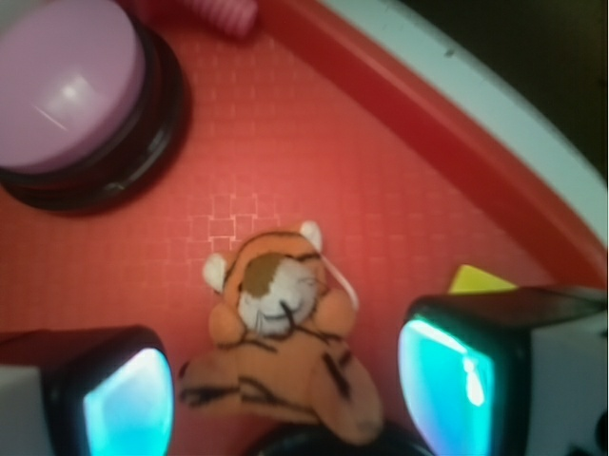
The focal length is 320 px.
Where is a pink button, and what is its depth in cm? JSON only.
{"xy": [71, 90], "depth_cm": 9.4}
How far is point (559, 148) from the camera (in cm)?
12.8
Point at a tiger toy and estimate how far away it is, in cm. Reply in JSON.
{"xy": [281, 351], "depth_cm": 8.4}
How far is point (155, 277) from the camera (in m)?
0.12
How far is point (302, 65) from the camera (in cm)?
13.2
